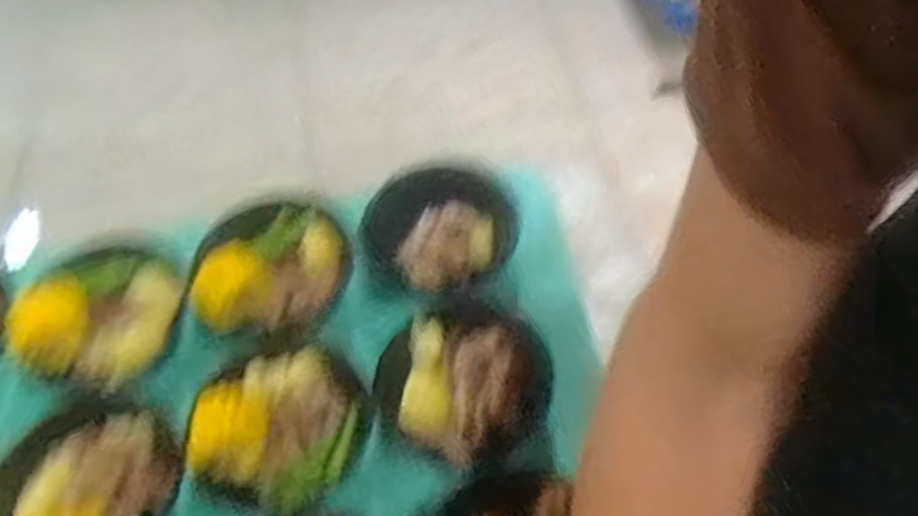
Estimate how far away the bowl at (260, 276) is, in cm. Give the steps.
Edge pixels: (192, 269), (350, 269)
True span: about 13.6 cm
Span in pixels = 350 - 192 = 158 px
Focal length: about 840 px
Depth = focal length * true span / span in pixels = 840 * 13.6 / 158 = 72.3 cm
